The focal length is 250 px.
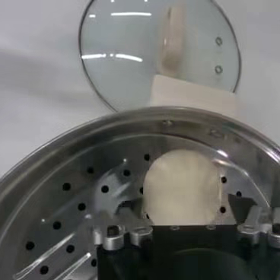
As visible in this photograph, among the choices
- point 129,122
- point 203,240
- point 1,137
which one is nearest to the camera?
point 203,240

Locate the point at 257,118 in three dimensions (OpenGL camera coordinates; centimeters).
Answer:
(21.7, 4.0, -43.8)

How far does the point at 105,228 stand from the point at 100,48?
1.104 ft

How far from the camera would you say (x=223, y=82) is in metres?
0.435

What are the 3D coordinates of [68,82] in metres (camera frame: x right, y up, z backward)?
(-0.108, 0.088, -0.406)

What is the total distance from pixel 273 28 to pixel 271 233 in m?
0.482

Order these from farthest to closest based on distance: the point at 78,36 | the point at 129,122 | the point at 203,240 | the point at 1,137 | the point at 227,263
1. the point at 78,36
2. the point at 1,137
3. the point at 129,122
4. the point at 203,240
5. the point at 227,263

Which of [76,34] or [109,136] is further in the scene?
[76,34]

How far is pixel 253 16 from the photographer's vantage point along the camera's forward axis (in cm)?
47.8

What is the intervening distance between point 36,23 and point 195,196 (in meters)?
0.368

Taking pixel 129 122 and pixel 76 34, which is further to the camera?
pixel 76 34

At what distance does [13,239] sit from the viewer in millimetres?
215

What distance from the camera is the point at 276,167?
20.3 cm

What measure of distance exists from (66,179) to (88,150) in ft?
0.107

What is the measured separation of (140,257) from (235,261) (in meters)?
0.052

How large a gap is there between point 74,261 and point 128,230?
0.099 metres

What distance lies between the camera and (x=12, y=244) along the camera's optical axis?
215 millimetres

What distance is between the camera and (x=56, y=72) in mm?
407

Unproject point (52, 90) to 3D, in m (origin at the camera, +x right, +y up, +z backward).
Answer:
(-0.130, 0.075, -0.401)

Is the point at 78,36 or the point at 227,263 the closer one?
the point at 227,263

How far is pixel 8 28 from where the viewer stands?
411mm

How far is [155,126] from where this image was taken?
226 mm

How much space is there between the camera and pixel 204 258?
0.420 ft
